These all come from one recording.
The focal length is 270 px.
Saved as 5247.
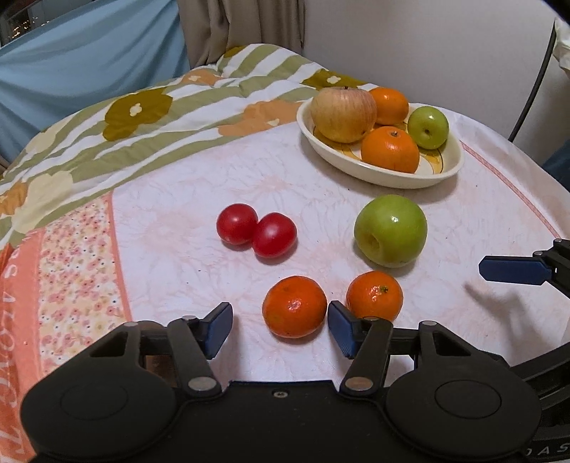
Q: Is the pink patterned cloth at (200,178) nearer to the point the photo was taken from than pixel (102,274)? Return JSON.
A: {"value": false}
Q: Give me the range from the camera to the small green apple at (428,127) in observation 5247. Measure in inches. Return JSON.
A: {"value_in": 9.7}
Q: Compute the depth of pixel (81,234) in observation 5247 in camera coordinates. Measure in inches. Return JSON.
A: {"value_in": 8.5}
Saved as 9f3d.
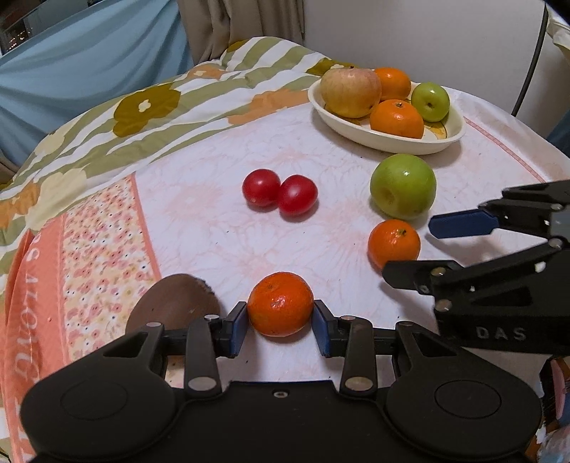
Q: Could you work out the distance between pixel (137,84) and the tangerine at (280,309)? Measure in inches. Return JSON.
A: {"value_in": 57.0}
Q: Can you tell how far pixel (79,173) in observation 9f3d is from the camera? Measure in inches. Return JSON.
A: {"value_in": 22.3}
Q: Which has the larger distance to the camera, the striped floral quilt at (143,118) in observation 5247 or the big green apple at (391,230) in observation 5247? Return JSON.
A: {"value": "striped floral quilt"}
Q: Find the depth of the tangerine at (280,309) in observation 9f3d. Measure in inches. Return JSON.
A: {"value_in": 5.2}
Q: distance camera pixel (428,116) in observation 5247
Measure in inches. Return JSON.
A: {"value_in": 9.6}
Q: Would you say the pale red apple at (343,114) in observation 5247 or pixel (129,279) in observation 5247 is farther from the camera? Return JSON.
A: {"value": "pale red apple at (343,114) in observation 5247"}
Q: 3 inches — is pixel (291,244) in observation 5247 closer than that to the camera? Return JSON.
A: {"value": false}
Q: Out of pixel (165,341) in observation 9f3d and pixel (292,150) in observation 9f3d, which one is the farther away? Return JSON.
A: {"value": "pixel (292,150) in observation 9f3d"}
